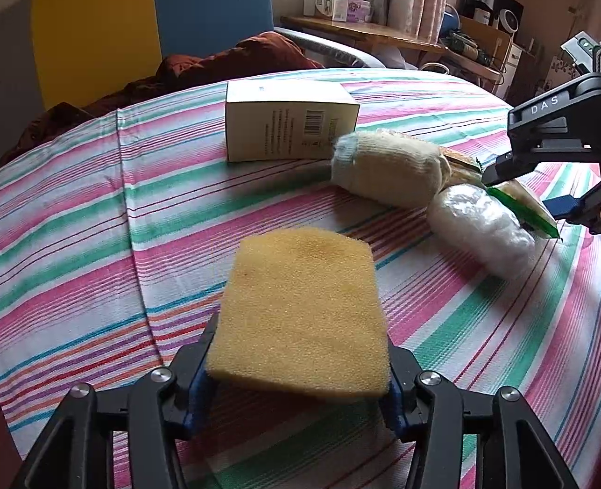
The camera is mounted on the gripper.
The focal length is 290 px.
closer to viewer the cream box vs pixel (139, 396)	pixel (139, 396)
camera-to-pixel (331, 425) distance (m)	0.095
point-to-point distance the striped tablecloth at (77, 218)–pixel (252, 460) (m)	0.184
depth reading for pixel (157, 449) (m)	0.046
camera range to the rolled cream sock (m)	0.158
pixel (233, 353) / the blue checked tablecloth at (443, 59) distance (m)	blue checked tablecloth not found
